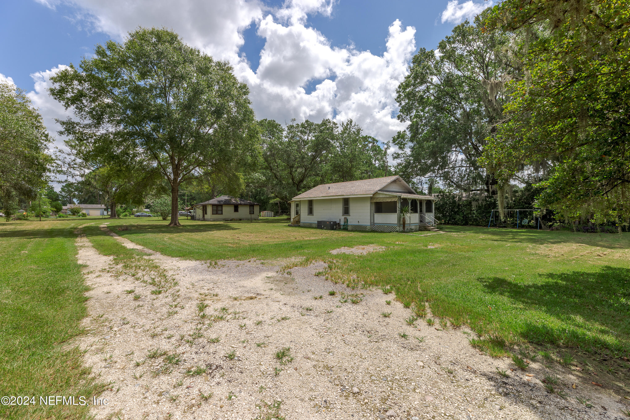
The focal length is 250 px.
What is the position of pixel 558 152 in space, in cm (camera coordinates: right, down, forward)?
(551, -129, 564)

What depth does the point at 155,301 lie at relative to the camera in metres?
4.66

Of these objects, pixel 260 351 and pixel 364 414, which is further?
pixel 260 351

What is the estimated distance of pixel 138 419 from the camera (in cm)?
202

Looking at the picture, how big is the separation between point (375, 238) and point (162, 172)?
20.6 m

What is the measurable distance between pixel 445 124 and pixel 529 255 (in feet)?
58.6

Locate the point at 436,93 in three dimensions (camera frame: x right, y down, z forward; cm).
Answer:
(1221, -1171, 2503)

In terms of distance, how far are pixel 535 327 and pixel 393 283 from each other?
8.58 feet

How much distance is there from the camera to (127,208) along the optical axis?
1946 inches

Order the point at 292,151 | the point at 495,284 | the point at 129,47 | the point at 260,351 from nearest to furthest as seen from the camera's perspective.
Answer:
the point at 260,351
the point at 495,284
the point at 129,47
the point at 292,151

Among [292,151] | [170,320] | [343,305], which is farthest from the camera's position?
[292,151]

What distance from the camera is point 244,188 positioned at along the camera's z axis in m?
29.0

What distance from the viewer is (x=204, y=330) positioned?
3602mm

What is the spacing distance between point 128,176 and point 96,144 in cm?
362

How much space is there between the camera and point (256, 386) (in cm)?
248

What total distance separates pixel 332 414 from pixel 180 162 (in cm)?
2423

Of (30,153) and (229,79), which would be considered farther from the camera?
(229,79)

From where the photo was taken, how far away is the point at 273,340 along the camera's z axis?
3.36m

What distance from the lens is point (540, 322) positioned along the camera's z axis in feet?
12.6

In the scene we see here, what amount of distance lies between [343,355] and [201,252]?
8.37 m

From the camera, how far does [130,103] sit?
18.1m

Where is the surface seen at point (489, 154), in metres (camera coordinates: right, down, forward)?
(4.71, -1.51, 6.72)

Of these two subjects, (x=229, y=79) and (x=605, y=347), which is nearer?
(x=605, y=347)
